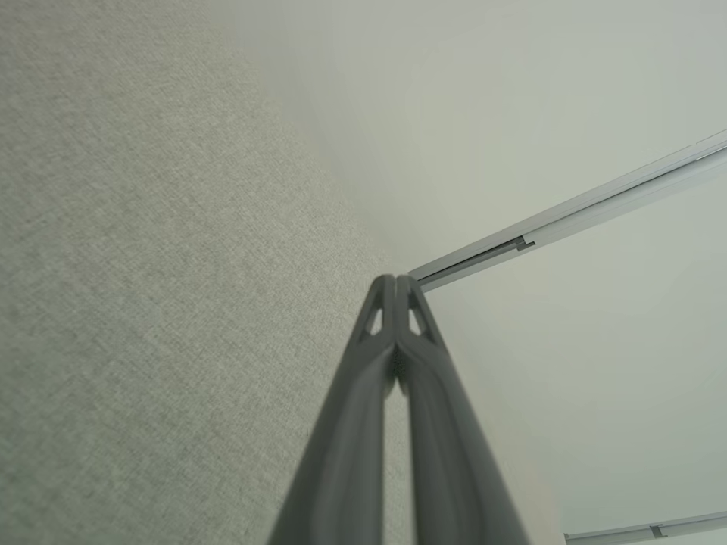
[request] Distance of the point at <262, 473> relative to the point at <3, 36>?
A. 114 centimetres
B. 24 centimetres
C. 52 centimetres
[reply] B. 24 centimetres
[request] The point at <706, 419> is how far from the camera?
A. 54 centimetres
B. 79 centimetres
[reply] B. 79 centimetres
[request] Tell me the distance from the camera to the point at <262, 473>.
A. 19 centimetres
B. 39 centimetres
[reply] A. 19 centimetres
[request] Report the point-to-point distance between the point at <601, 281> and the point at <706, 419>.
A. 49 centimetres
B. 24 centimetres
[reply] A. 49 centimetres
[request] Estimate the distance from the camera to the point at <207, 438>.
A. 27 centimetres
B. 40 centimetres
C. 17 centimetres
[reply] C. 17 centimetres
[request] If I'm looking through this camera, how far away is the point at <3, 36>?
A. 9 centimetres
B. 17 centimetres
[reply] B. 17 centimetres
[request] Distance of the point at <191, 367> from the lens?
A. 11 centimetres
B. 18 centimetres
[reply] B. 18 centimetres
